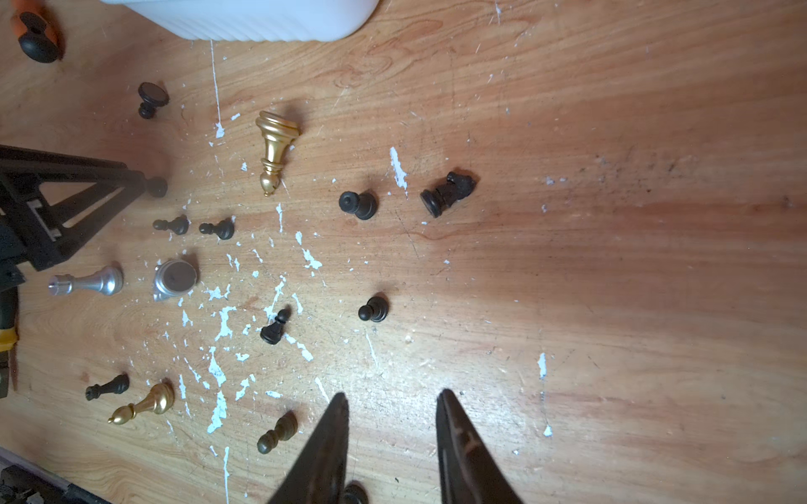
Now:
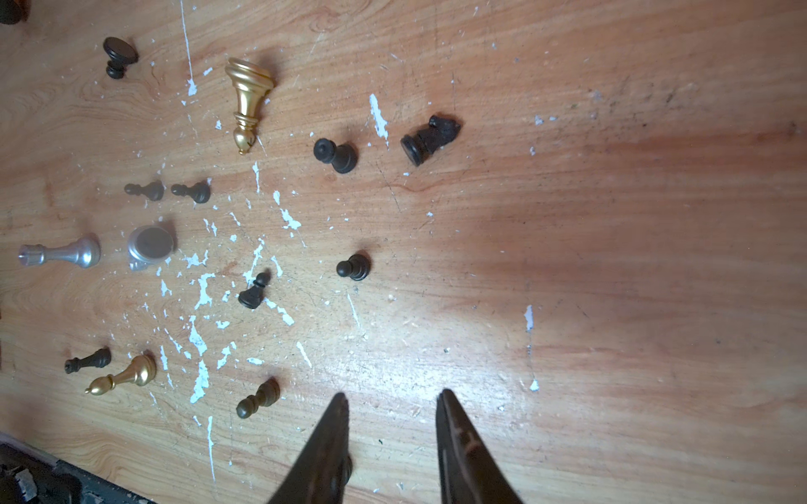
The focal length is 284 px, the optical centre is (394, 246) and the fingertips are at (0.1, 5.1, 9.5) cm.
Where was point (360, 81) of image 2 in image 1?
[381, 135]
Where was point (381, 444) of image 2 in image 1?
[397, 482]
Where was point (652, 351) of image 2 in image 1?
[660, 403]
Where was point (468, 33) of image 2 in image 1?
[483, 97]
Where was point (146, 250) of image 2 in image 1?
[172, 285]
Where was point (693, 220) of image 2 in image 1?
[697, 281]
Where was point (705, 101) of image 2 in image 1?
[704, 173]
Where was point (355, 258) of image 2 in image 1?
[374, 301]
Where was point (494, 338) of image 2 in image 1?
[509, 383]
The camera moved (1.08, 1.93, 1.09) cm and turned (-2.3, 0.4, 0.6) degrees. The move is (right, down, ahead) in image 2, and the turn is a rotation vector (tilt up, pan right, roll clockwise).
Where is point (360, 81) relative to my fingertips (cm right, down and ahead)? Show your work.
Same point in image 1: (381, 135)
Lens distortion: small, but non-square pixels can throw off triangulation
Depth ≈ 18.2 cm
Right of the camera ≈ -2.2 cm
Down from the camera ≈ -9.8 cm
From the fingertips = (right, down, depth) − fingertips = (-2.2, -9.8, 18.2) − (0.1, 5.1, 9.5) = (-2.3, -14.9, 8.7) cm
Would closing now pinch that exact spot? no
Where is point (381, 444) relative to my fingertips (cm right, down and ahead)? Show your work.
Same point in image 1: (397, 482)
Lens distortion: small, but non-square pixels can throw off triangulation
Depth ≈ 18.2 cm
Right of the camera ≈ -0.8 cm
Down from the camera ≈ 11.9 cm
From the fingertips = (right, down, depth) − fingertips = (-0.8, 11.9, 18.2) − (0.1, 5.1, 9.5) = (-0.9, 6.8, 8.7) cm
Would closing now pinch that exact spot? no
